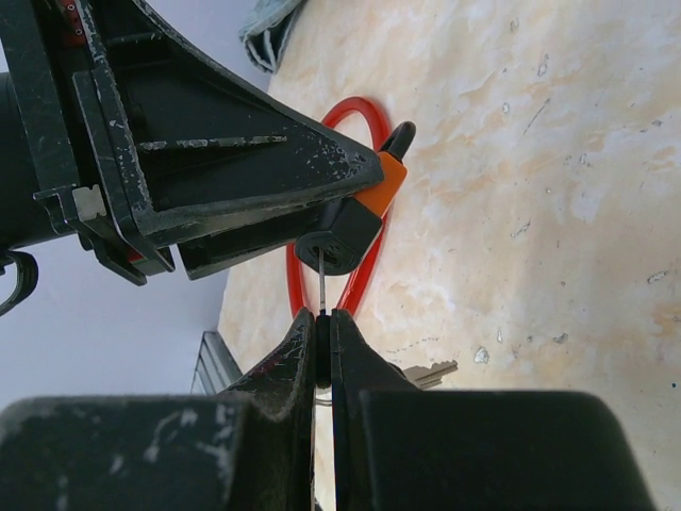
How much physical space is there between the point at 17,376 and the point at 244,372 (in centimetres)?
38.0

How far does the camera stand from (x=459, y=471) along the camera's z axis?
0.031 metres

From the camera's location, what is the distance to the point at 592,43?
0.597 ft

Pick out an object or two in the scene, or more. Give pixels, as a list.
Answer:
- key (321, 287)

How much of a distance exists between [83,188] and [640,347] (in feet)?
0.609

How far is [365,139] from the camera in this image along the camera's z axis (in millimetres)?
345

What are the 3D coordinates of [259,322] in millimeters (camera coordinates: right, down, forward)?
(-97, 75, 499)

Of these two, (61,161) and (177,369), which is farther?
(177,369)

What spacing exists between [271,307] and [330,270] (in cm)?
32.0

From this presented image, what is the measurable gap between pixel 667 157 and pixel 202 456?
18.2 cm

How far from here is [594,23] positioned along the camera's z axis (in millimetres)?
183

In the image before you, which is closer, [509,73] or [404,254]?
[509,73]

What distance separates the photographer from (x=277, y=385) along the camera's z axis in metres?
0.080

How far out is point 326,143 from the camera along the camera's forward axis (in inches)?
5.67

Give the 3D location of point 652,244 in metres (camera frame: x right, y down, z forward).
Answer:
(0.113, -0.005, 0.149)

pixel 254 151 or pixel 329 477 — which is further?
pixel 254 151

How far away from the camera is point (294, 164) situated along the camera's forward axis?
139mm

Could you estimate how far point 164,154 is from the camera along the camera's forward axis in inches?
4.77
